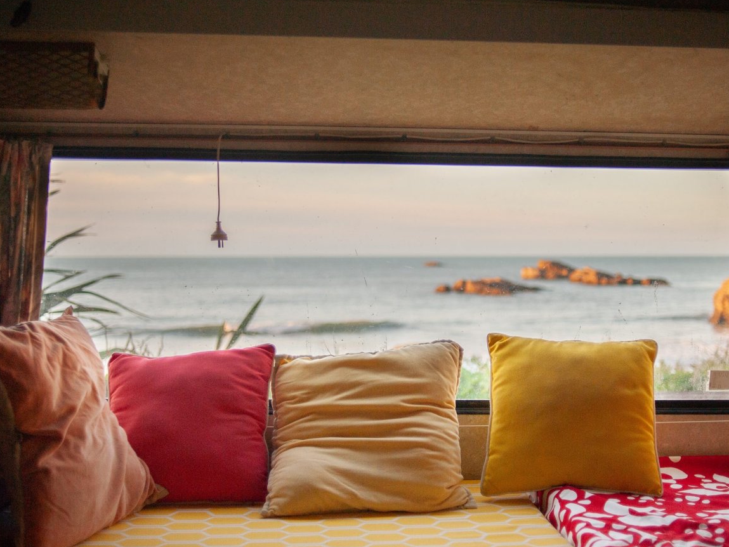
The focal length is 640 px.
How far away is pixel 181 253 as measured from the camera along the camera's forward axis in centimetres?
332

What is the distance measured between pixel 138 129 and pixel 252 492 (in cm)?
153

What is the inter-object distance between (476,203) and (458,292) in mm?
6911

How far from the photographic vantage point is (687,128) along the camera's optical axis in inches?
102

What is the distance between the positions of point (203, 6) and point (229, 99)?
478 millimetres

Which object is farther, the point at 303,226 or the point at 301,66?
the point at 303,226

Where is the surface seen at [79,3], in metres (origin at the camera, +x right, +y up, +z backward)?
(-0.86, 0.82, -2.01)

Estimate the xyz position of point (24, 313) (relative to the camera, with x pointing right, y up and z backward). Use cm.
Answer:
(-132, -16, -263)

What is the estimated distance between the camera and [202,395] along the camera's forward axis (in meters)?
2.28

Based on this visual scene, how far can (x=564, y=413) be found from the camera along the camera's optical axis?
218 cm

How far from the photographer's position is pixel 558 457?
7.08ft

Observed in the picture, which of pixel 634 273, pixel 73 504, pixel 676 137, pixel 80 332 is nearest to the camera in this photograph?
pixel 73 504

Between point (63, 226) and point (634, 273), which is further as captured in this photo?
point (634, 273)

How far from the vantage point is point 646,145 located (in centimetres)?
271

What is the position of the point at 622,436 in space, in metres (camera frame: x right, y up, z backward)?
(0.90, -0.57, -2.15)

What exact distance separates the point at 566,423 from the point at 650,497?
1.23ft

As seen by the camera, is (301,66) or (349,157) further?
(349,157)

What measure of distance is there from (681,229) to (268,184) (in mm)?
2222

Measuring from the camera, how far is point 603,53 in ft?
6.61

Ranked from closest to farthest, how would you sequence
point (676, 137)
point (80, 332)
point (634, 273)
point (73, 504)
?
1. point (73, 504)
2. point (80, 332)
3. point (676, 137)
4. point (634, 273)

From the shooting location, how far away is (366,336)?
331 centimetres

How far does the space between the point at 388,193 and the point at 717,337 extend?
1.90m

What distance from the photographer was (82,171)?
2929 millimetres
